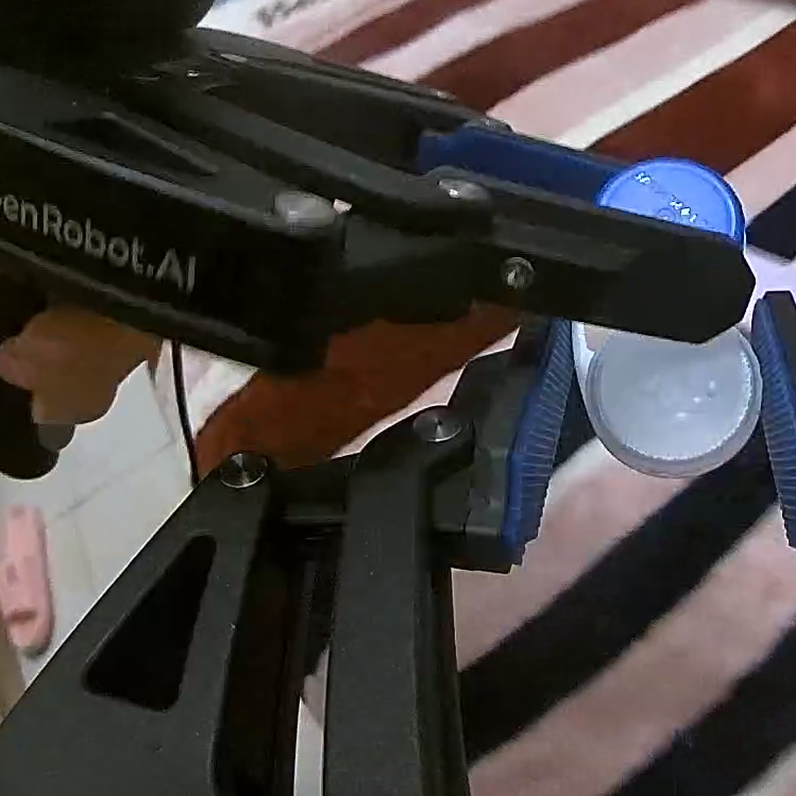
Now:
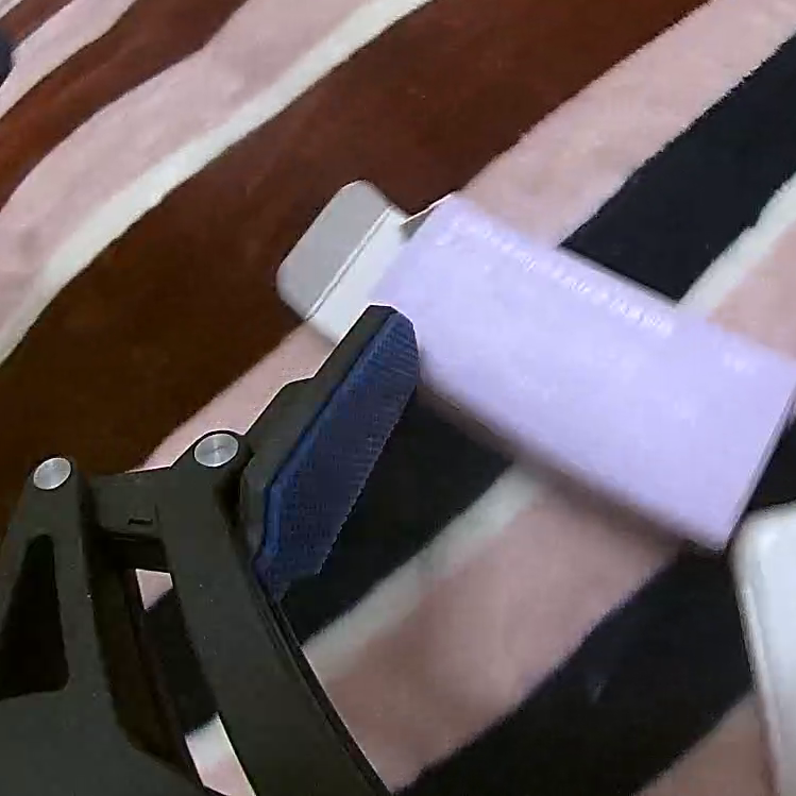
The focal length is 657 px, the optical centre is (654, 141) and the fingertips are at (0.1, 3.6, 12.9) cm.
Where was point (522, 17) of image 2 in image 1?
[668, 145]
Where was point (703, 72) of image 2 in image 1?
[780, 175]
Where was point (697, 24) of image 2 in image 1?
[773, 150]
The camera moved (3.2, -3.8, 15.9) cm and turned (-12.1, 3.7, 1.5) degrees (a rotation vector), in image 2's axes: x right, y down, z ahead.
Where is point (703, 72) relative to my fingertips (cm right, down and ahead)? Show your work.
Match in image 1: (780, 175)
Lens distortion: small
With the camera's turn undone = (780, 175) rotated by (12.1, -3.7, -1.5) degrees = (737, 33)
Disparity in y = 33 - 72 = -39 px
Pixels from centre = 33 - 141 = -108 px
Depth = (focal length * move down - pixels from centre * move ahead) / disparity = (657 * (-3.8) - (-108) * 15.9) / (-39) = (-2496.6 - (-1717.2)) / (-39) = -779.4 / (-39) = 20.0 cm
Right of the camera = (x - centre x) * depth / focal length = (703 - 654) * 20.0 / 657 = 1.5 cm
Down from the camera = (y - centre y) * depth / focal length = (72 - 141) * 20.0 / 657 = -2.1 cm
Offset = (right, down, depth) - fingertips = (1.5, -2.1, 20.0) - (0.1, 3.6, 12.9) = (1.4, -5.7, 7.1) cm
Between the fingers? no
